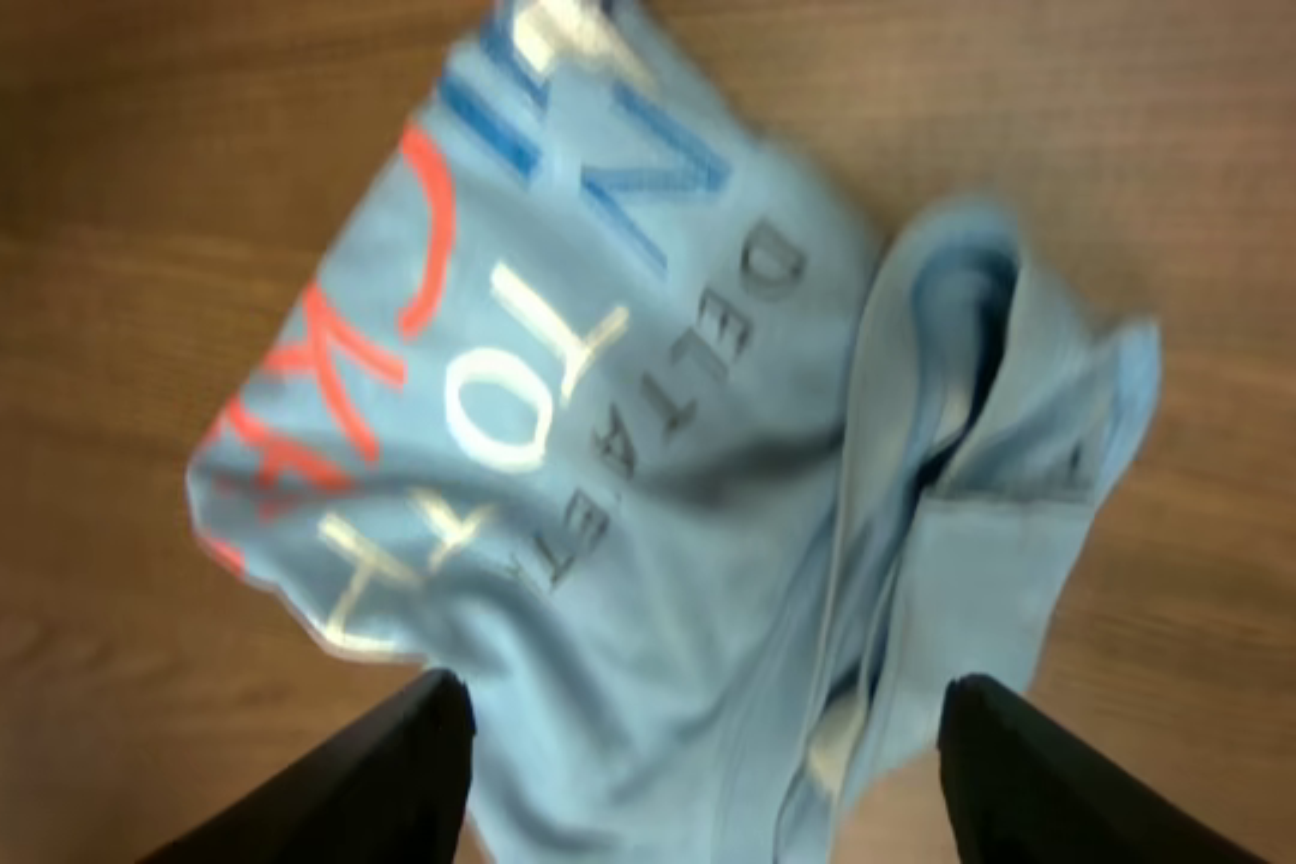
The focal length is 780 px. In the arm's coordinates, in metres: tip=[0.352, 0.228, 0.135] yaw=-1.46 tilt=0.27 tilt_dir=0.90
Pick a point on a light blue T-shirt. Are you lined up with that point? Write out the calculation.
Light blue T-shirt: pixel (654, 457)
Going straight down, the gripper lands at: (787, 471)
Offset right in the image ≈ -0.033 m
Offset up in the image ≈ 0.004 m
Image right, in the arm's axes = (cos(yaw), sin(yaw)) = (cos(-1.46), sin(-1.46)) = (0.111, -0.994)
Image up, in the arm's axes = (-sin(yaw), cos(yaw)) = (0.994, 0.111)
Move = offset right × image right + offset up × image up = -0.033 × (0.111, -0.994) + 0.004 × (0.994, 0.111) = (0.000, 0.033) m
New position = tip + move = (0.352, 0.228) + (0.000, 0.033) = (0.352, 0.261) m
Distance to move = √(0.000² + 0.033²) = 0.033 m
Lined up (within 0.02 m)? 0.033 ≥ 0.02, so no
